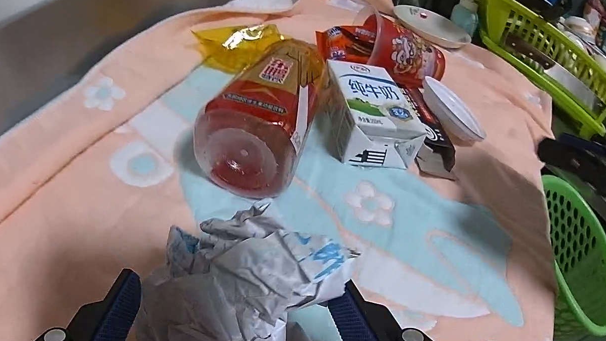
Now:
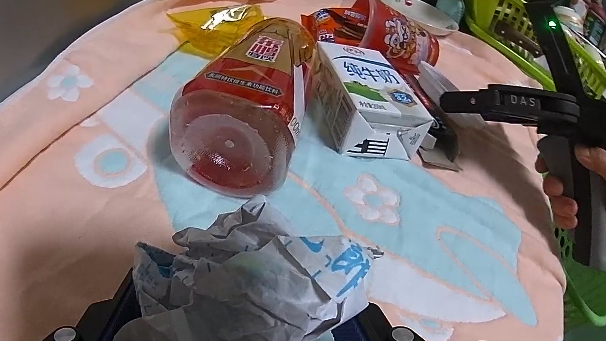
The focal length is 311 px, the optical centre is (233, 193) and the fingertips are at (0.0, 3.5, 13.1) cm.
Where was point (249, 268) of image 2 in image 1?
[254, 249]
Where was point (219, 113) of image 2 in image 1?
[234, 128]
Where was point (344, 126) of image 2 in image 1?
[345, 138]
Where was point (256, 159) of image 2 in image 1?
[265, 166]
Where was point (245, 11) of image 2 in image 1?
[263, 29]
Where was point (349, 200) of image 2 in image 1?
[347, 203]
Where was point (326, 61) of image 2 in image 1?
[333, 78]
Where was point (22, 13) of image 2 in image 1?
[59, 29]
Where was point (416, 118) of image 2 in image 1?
[411, 131]
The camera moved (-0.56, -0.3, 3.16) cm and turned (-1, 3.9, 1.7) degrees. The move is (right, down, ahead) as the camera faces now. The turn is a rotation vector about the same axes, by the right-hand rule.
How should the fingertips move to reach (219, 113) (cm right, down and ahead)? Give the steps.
Same point in image 1: (234, 128)
Lens distortion: small
Without the rotation = (234, 128) rotated by (1, -3.9, -1.7) degrees = (211, 122)
Disparity in y = 122 - 113 = 9 px, too small to triangulate
Depth ≈ 13.5 cm
Right of the camera = (x - centre x) · depth / focal length = (219 - 233) · 13.5 / 311 = -0.6 cm
Down from the camera = (y - centre y) · depth / focal length = (113 - 193) · 13.5 / 311 = -3.5 cm
From the fingertips = (right, down, depth) - fingertips = (-0.6, -3.5, 13.5) - (0.0, 3.5, 13.1) = (-0.6, -7.0, 0.4) cm
Between the fingers? no
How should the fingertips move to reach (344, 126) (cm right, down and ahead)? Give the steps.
Same point in image 1: (345, 138)
Lens distortion: small
Without the rotation = (345, 138) rotated by (1, -3.9, -1.7) degrees = (320, 131)
Disparity in x = 320 - 344 = -24 px
Pixels from centre = 320 - 233 = 87 px
Depth = (focal length · move right - pixels from centre · move ahead) / disparity = (311 · (-0.56) - 87 · 3.16) / (-24) = (-174.16 - 274.92) / (-24) = -449.08 / (-24) = 18.7 cm
Right of the camera ≈ 7.1 cm
Down from the camera ≈ -4.3 cm
From the fingertips = (right, down, depth) - fingertips = (7.1, -4.3, 18.7) - (0.0, 3.5, 13.1) = (7.1, -7.8, 5.6) cm
Between the fingers? no
